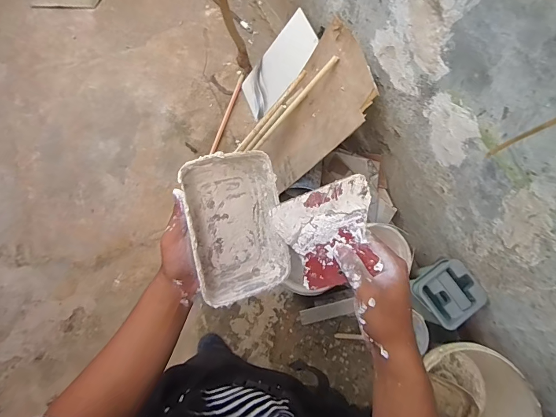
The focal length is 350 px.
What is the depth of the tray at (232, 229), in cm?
43.2
